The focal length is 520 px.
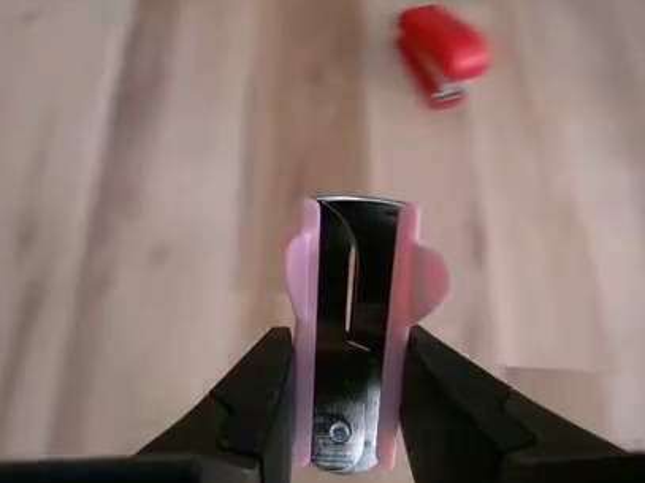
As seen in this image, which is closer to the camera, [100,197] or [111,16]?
[100,197]

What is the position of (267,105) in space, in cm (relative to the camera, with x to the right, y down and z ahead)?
(-2.0, -4.9, 18.6)

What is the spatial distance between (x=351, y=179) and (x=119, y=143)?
0.079 metres

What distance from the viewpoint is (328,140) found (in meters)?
0.187

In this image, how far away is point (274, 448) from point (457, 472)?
2.5 cm

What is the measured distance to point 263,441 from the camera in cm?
6.1

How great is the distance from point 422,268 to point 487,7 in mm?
192

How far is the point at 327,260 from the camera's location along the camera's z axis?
0.298 ft

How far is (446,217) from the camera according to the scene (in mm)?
188

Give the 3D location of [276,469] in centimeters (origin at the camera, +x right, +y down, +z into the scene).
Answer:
(-0.7, 3.2, 7.1)

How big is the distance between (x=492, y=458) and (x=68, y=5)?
0.642 ft

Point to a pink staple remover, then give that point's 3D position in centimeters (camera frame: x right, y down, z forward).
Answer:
(351,282), at (0.5, 0.7, 9.1)

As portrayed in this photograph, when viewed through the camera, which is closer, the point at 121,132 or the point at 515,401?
the point at 515,401

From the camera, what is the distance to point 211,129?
175 millimetres

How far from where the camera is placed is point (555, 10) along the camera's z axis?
0.252 metres

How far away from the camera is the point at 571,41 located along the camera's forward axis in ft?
0.804

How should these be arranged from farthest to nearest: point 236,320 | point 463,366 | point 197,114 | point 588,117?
point 588,117
point 197,114
point 236,320
point 463,366

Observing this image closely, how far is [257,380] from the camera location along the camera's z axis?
0.255 feet
